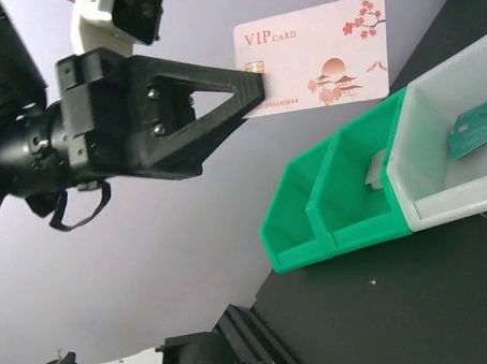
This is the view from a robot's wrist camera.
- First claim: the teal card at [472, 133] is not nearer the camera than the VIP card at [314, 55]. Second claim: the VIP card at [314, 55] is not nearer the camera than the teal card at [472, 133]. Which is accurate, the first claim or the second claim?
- The first claim
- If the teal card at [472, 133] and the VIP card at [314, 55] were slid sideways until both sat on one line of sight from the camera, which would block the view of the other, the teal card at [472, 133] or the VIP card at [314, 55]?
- The VIP card
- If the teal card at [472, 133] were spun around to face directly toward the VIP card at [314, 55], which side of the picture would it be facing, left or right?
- Left
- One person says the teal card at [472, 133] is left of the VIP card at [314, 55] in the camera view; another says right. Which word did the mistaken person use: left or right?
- Left
